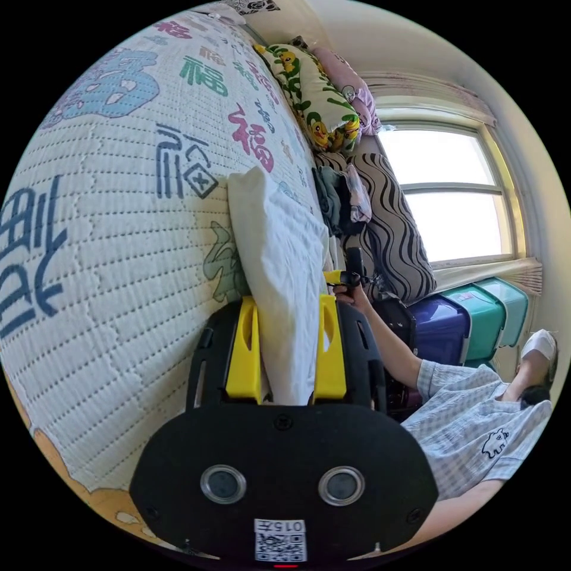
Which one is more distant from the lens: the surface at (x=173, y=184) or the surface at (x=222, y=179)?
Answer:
surface at (x=222, y=179)
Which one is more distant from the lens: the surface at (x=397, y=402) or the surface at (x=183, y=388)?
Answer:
surface at (x=397, y=402)
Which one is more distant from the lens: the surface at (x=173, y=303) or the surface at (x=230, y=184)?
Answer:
surface at (x=230, y=184)
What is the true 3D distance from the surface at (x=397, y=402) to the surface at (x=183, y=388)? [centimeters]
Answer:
109.5
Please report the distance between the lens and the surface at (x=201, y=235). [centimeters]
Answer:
11.4
